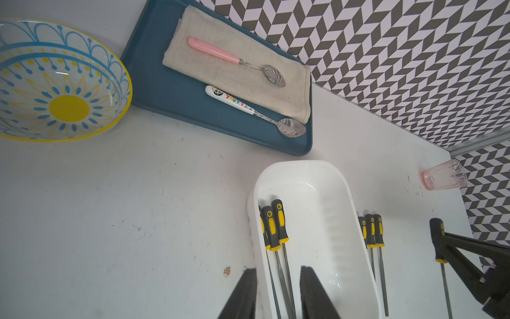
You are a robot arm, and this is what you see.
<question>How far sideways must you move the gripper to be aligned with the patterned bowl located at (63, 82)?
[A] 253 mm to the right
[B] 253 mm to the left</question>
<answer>B</answer>
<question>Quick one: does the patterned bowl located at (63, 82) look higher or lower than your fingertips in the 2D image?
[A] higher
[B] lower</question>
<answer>A</answer>
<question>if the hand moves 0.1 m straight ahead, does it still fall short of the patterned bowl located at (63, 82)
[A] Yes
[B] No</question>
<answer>A</answer>
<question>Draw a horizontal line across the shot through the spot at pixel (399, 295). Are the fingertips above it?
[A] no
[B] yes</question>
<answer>B</answer>
